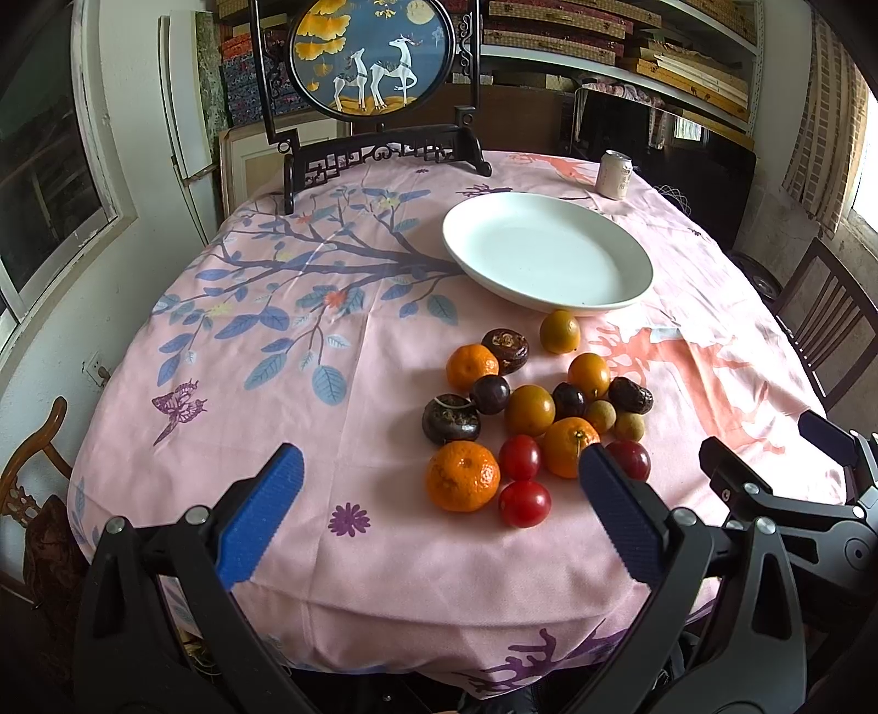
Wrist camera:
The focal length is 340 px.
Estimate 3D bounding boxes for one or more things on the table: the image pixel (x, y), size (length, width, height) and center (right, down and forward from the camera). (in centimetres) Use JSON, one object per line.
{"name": "red cherry tomato", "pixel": [525, 504], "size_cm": [2.9, 2.8, 2.4], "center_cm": [5.1, 9.2, 18.9]}
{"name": "red cherry tomato", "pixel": [519, 458], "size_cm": [2.7, 2.6, 2.2], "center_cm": [5.2, 6.9, 21.0]}
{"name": "yellow-orange round fruit", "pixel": [530, 410], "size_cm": [3.3, 2.9, 2.8], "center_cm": [6.3, 4.2, 22.9]}
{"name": "yellow-orange round fruit", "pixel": [589, 372], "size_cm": [3.4, 2.9, 2.8], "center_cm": [11.8, 2.0, 24.8]}

